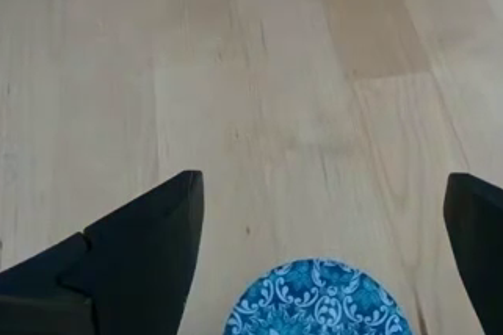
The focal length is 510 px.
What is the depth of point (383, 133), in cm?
24.7
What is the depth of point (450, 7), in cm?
29.2
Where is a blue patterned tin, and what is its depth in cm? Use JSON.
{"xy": [320, 323], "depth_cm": 16.4}
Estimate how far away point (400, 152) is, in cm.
24.2
